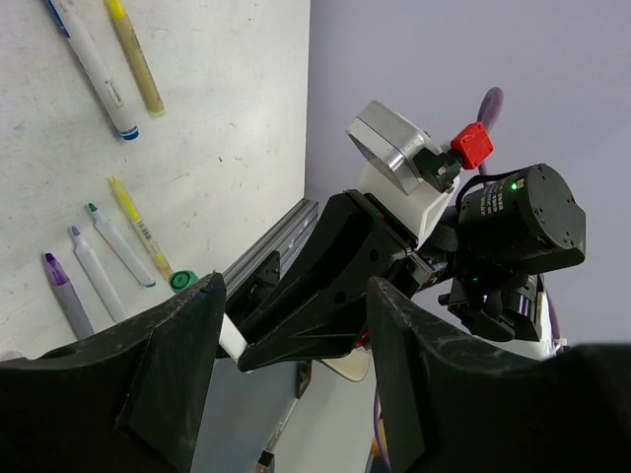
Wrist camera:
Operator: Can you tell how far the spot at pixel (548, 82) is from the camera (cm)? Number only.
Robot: 57.3
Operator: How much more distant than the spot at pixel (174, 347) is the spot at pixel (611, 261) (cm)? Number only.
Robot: 56.6
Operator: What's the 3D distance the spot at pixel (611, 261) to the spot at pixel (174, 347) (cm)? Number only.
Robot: 79.5
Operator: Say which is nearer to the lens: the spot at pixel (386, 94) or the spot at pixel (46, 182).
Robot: spot at pixel (46, 182)
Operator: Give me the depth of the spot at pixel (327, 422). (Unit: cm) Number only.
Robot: 230.2
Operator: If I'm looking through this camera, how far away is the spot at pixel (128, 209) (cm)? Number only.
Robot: 32.9
